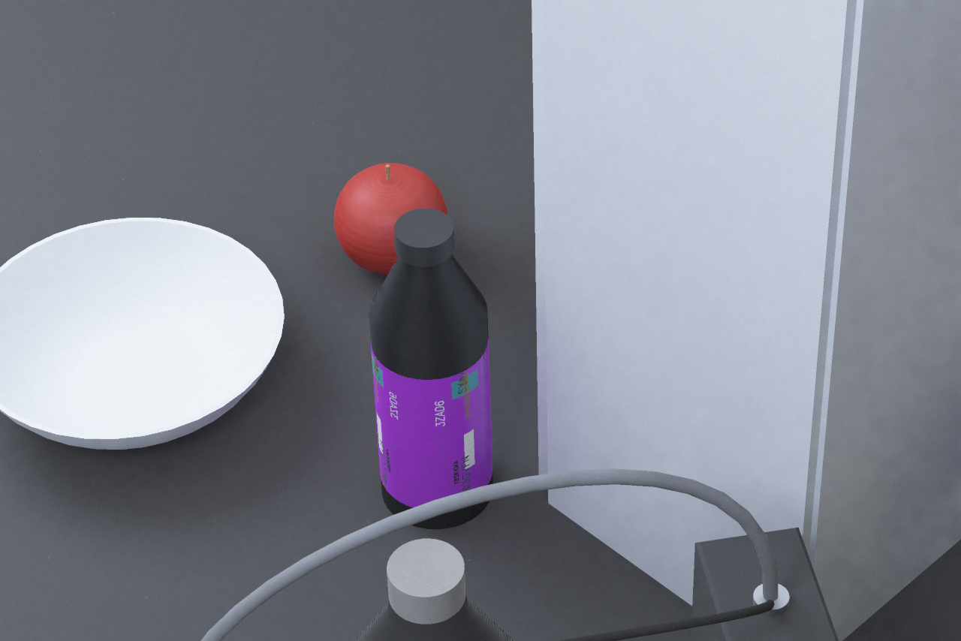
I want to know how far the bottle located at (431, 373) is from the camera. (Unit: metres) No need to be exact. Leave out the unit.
1.4
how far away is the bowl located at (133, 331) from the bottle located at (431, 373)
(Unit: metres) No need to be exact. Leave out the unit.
0.3
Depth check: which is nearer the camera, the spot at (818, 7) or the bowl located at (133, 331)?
spot at (818, 7)
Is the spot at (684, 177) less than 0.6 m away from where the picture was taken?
No
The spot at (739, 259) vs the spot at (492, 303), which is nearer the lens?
spot at (739, 259)
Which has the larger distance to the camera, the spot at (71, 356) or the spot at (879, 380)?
spot at (71, 356)
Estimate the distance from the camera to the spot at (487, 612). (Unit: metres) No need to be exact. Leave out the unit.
1.4
